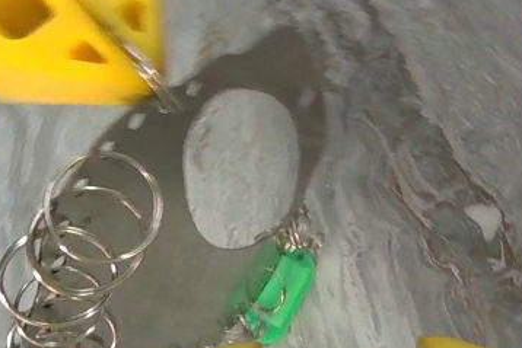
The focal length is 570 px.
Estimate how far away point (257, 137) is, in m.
0.34
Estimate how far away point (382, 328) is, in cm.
27.8
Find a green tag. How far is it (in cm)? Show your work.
Pixel: (270, 315)
Edges: (265, 285), (299, 306)
Apparent size = √((299 - 265)² + (306 - 285)²) = 40 px
True size ≈ 1.9 cm
Distance from the camera = focal length · true size / apparent size = 570 · 1.9 / 40 = 27.1 cm
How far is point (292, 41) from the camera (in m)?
0.39
